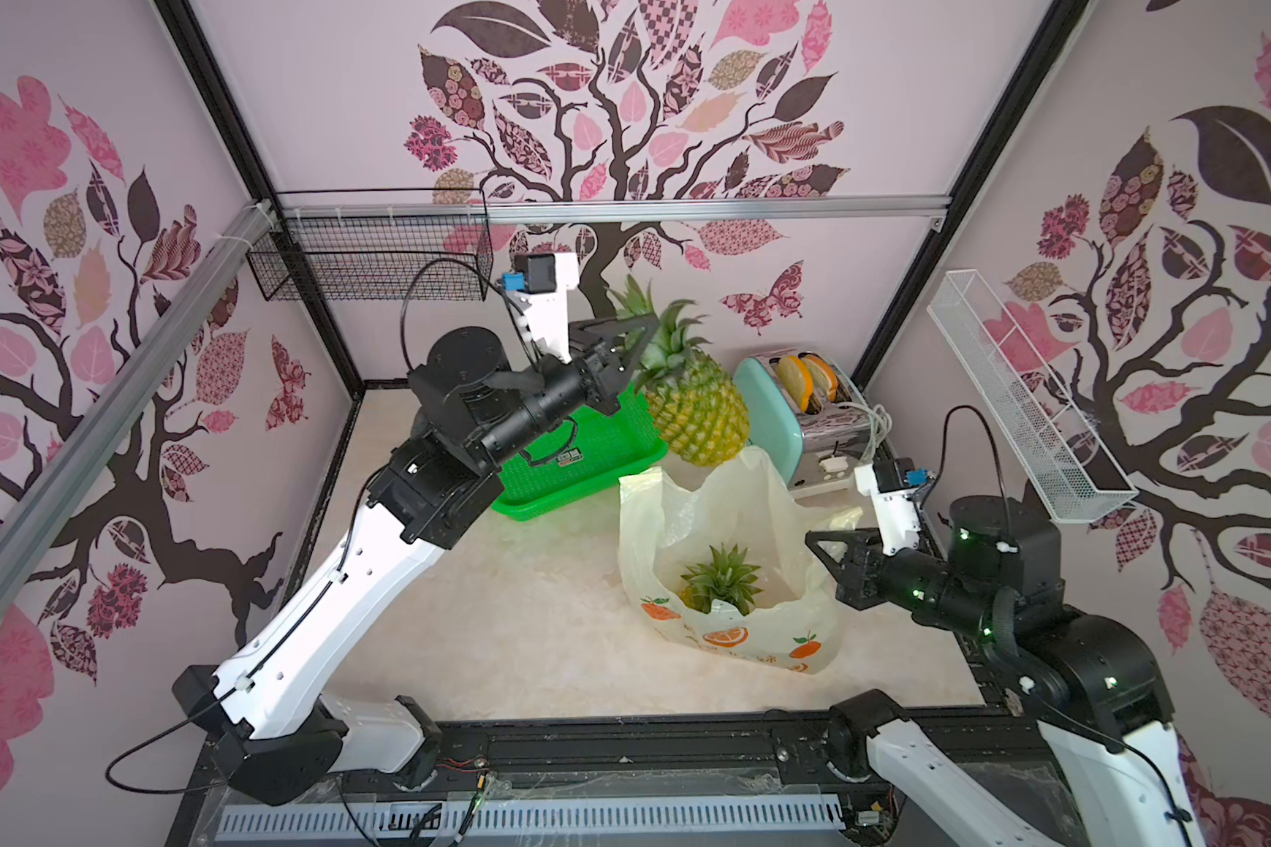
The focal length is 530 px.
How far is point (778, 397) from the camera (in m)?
0.951
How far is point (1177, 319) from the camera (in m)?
0.605
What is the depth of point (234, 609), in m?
0.846
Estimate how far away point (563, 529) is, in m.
1.003
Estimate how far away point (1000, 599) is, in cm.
41.4
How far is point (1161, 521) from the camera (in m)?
0.625
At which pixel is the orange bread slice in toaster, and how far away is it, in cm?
(825, 376), 96.6 cm
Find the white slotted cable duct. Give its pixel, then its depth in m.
(442, 819), 0.711 m
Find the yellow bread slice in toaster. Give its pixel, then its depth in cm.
(794, 375), 96.5 cm
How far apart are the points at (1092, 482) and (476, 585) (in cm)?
89.3
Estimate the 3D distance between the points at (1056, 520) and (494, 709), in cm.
82.8
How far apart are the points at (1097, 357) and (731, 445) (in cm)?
54.7
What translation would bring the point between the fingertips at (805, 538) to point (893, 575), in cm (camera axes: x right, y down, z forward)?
3.8, 1.4, -11.0
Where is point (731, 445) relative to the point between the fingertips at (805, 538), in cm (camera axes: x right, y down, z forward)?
-10.0, -10.9, -5.0
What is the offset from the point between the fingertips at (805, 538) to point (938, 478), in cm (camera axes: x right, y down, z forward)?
7.5, -8.0, -11.7
